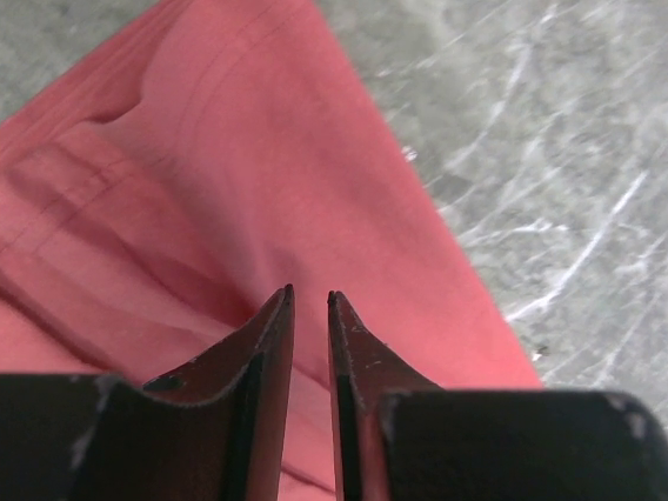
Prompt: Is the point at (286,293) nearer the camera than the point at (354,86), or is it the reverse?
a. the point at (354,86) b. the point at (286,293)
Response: b

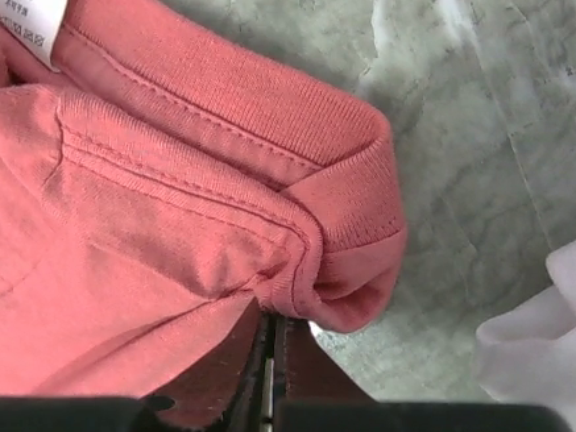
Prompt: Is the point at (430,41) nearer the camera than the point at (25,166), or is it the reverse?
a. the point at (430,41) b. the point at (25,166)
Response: a

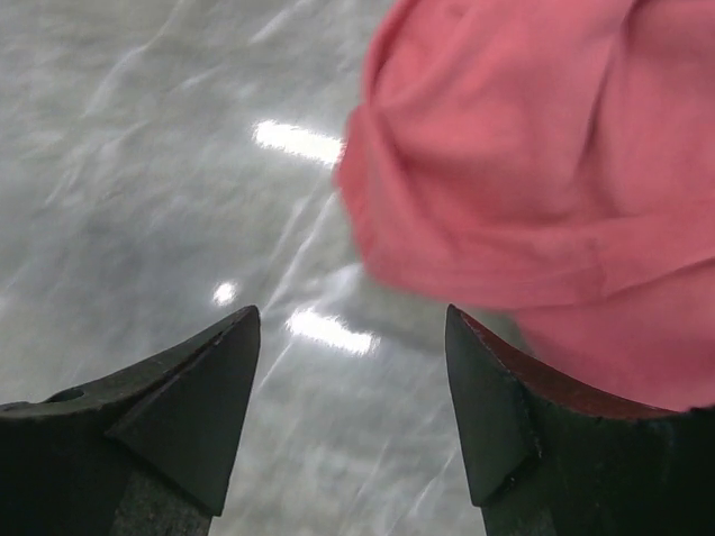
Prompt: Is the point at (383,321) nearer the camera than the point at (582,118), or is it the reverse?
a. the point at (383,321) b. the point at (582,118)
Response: b

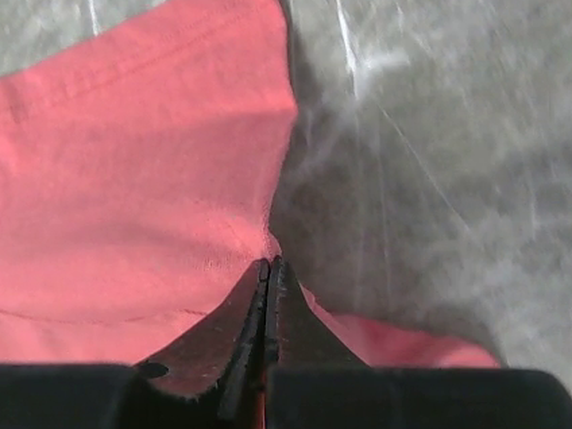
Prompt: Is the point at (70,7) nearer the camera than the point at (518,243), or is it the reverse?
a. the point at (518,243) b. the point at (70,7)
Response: a

